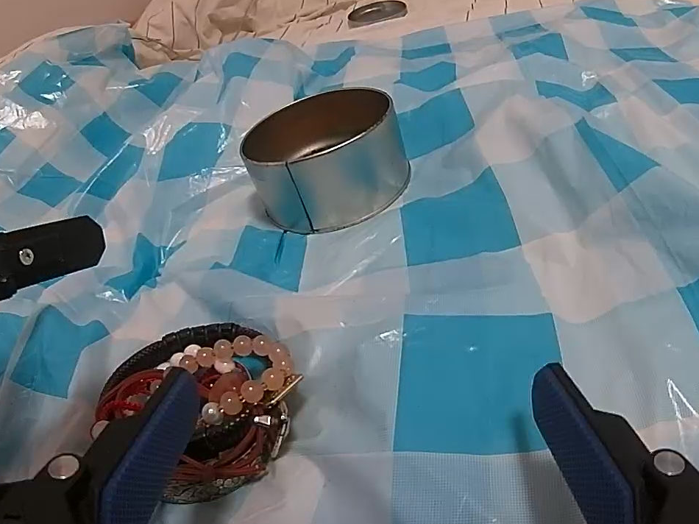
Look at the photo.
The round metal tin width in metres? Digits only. 0.091
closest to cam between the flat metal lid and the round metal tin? round metal tin
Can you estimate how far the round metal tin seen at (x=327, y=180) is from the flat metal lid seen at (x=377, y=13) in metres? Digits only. 0.575
